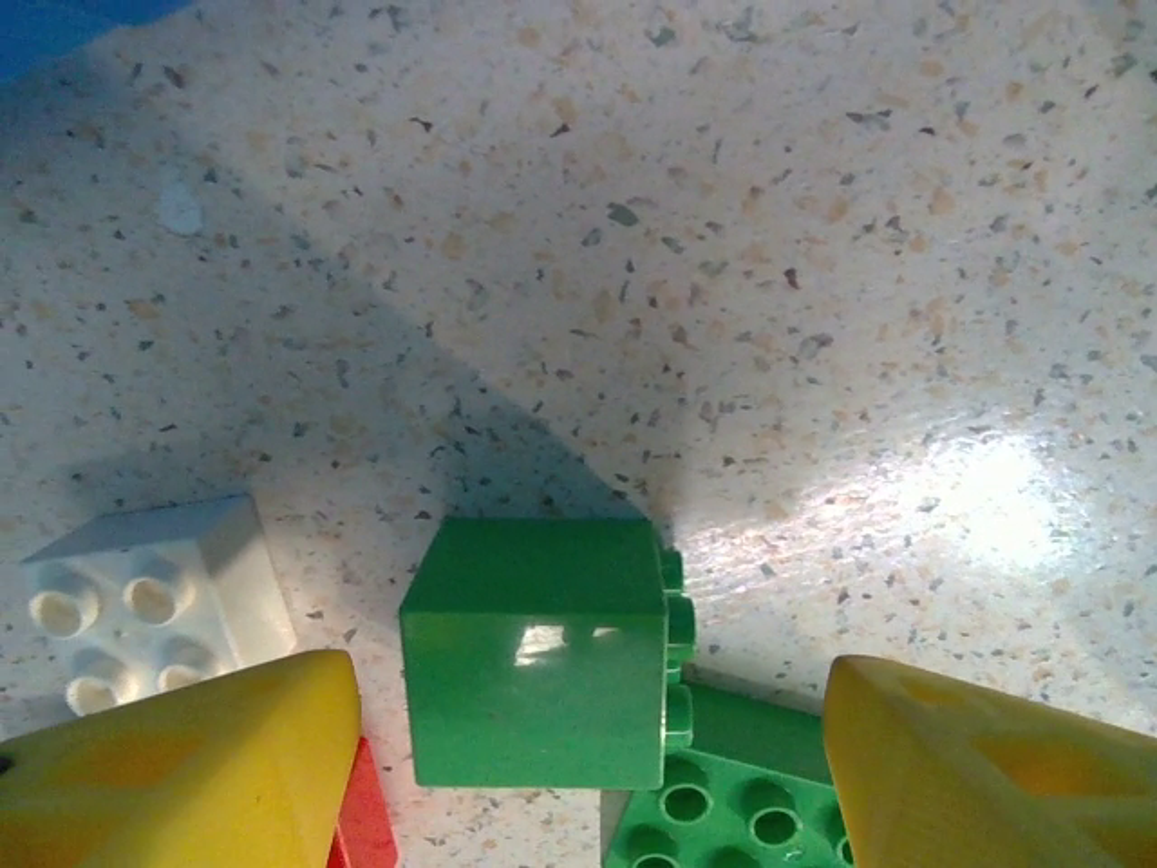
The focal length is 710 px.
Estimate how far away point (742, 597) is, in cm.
13.2
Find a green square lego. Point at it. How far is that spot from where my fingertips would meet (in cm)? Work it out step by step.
Where the fingertips would meet: pixel (587, 691), depth ≈ 9.3 cm
Green square lego: pixel (545, 659), depth ≈ 10.0 cm
Ahead = object depth - fingertip depth = 10.0 - 9.3 = 0.7 cm
Right of the fingertips ≈ -0.6 cm
Down from the fingertips ≈ -0.2 cm
Total distance = √(ahead² + right² + down²) = √(0.7² + (-0.6)² + (-0.2)²) = 0.9 cm
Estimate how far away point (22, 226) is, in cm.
11.6
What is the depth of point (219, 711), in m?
0.07
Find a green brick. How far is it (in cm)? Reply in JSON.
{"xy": [745, 800], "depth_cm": 12.2}
